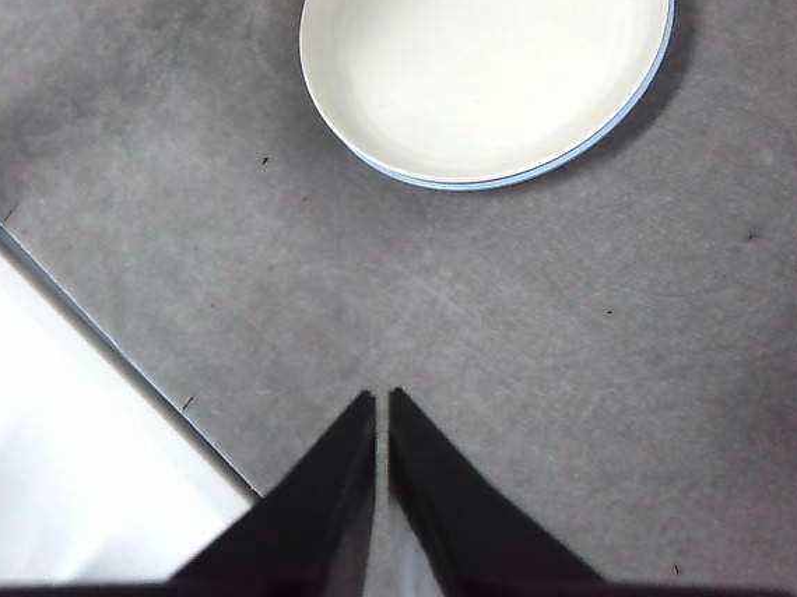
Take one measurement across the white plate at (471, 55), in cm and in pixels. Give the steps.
True span ≈ 19.8 cm
Edges: (301, 57), (662, 57)
Apparent span = 662 - 301 = 361 px
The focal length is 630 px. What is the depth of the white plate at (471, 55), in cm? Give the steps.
Distance from the camera = focal length × true span / apparent span = 630 × 19.8 / 361 = 34.6 cm
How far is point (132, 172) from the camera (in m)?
0.44
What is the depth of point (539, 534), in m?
0.07
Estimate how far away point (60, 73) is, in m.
0.50
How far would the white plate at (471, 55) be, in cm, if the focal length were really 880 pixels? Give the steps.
Distance from the camera = focal length × true span / apparent span = 880 × 19.8 / 361 = 48.3 cm
